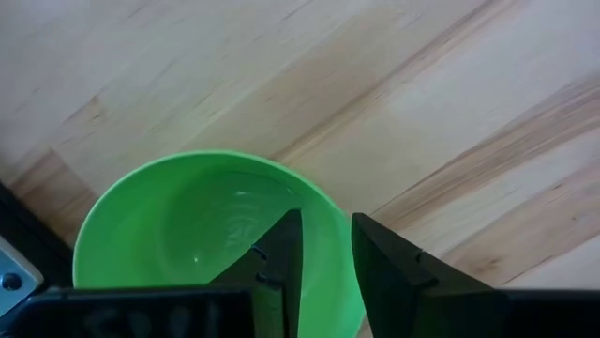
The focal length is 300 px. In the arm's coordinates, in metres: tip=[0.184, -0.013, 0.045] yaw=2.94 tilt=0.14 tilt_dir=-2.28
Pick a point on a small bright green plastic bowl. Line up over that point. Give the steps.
Small bright green plastic bowl: at (178, 220)
Spot straight below the gripper: (318, 192)
Offset right in the picture: about -0.071 m
Offset up in the picture: about -0.017 m
Picture right, in the arm's axes = (cos(yaw), sin(yaw)) = (cos(2.94), sin(2.94)) = (-0.980, 0.200)
Picture up, in the arm's axes = (-sin(yaw), cos(yaw)) = (-0.200, -0.980)
Move = offset right * picture right + offset up * picture up = -0.071 * (-0.980, 0.200) + (-0.017) * (-0.200, -0.980) = (0.073, 0.002) m
Goal = tip + move = (0.184, -0.013) + (0.073, 0.002) = (0.257, -0.011) m
Distance to move = sqrt(0.073^2 + 0.002^2) = 0.073 m
Lined up already (within 0.02 m)? 0.073 >= 0.02, so no
